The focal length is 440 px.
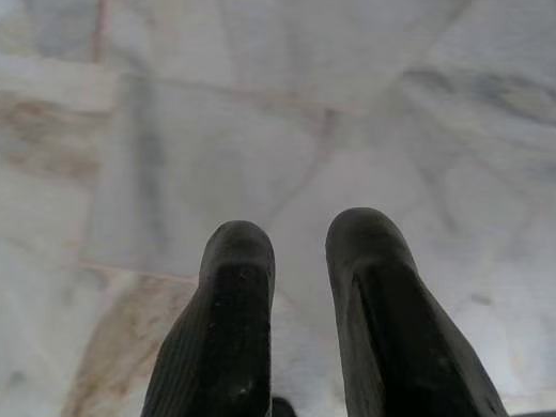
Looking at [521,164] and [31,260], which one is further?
[521,164]

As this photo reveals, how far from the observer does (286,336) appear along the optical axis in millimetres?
652

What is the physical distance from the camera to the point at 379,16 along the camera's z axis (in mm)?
844

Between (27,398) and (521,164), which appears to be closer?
(27,398)

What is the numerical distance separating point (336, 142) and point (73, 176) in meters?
0.437

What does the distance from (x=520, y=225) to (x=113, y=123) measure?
708 mm

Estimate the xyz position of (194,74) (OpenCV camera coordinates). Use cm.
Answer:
(-14.8, -23.6, 76.7)

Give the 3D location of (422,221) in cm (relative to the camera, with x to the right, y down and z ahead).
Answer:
(23.7, 2.2, 71.3)

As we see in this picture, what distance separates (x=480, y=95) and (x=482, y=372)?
2.869ft

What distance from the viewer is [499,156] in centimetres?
79.1

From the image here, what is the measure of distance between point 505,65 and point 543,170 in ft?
0.712

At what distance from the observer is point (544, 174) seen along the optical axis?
792 millimetres

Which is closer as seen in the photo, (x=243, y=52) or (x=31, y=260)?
(x=31, y=260)

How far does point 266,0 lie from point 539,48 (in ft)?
1.761

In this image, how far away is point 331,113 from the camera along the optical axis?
772 mm

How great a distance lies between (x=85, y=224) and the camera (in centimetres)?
67.0

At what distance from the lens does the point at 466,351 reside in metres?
0.063

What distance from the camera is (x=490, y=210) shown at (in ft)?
2.440

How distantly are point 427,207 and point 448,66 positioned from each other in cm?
30.0

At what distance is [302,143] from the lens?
737 millimetres

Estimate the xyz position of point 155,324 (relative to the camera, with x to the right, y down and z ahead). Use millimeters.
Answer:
(-184, 175, 646)
